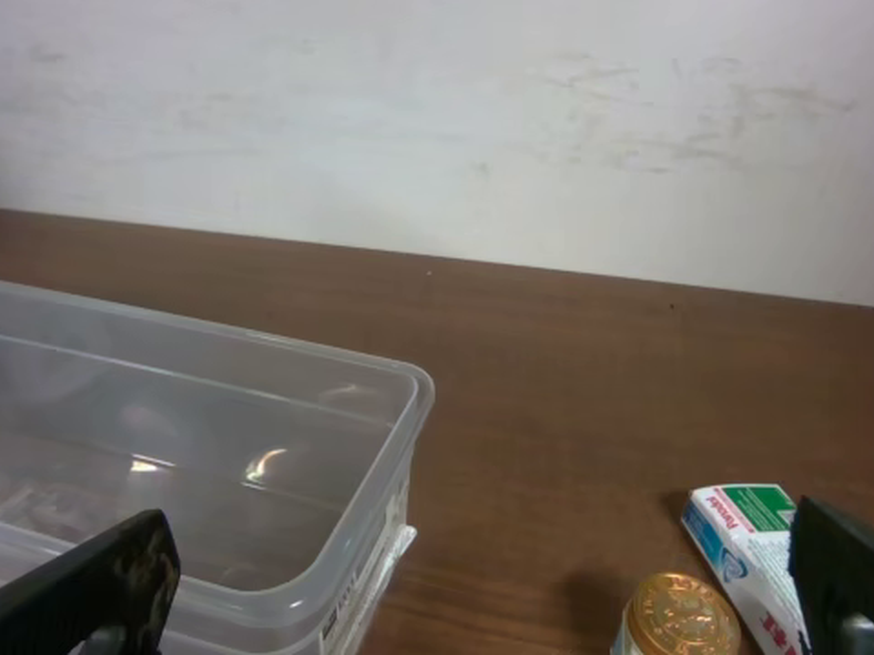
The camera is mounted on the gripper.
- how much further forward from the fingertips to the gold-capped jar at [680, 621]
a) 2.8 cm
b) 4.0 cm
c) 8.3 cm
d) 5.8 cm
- c
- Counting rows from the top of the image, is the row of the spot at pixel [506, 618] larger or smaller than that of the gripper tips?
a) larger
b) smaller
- a
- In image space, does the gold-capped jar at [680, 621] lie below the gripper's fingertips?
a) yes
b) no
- a
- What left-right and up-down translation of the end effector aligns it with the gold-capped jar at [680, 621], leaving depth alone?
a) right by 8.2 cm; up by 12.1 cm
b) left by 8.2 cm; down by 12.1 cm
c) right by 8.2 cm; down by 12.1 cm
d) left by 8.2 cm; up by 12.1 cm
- c
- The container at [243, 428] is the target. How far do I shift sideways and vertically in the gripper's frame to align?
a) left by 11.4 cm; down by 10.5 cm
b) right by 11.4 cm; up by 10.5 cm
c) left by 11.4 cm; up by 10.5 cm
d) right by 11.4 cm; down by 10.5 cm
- a
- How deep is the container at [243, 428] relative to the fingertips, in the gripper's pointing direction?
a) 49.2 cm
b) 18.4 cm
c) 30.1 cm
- b
